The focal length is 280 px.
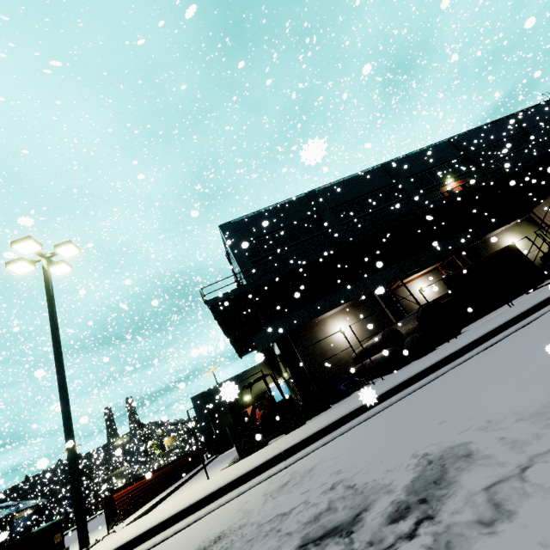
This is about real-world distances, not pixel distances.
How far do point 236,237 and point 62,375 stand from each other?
48.6ft

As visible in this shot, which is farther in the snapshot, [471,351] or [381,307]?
[381,307]

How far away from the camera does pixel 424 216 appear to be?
20906mm

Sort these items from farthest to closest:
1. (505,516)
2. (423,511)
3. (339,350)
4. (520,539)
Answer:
1. (339,350)
2. (423,511)
3. (505,516)
4. (520,539)

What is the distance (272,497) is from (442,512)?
309 centimetres

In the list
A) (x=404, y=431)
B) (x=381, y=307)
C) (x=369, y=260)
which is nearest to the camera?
(x=404, y=431)

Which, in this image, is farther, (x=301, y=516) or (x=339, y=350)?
(x=339, y=350)

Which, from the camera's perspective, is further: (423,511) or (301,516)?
(301,516)

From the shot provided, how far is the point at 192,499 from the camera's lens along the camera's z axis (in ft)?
18.7

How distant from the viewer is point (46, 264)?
35.9 ft

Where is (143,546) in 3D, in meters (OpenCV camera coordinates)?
(-2.46, 5.06, 5.13)

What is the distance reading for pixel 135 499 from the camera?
1048cm

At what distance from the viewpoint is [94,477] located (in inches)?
2223

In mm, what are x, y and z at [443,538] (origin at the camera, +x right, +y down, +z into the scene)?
(986, 1539, 1606)

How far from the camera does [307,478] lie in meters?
4.14

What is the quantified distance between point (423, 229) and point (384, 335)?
1348 cm

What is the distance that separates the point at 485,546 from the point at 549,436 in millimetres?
1117

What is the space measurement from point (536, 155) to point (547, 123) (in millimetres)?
5876

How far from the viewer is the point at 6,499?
46156 mm

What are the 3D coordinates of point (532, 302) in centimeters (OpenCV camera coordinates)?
(790, 83, 844)

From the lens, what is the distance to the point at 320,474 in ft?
12.9

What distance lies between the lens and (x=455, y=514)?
175 centimetres

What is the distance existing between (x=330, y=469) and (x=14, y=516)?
232 ft
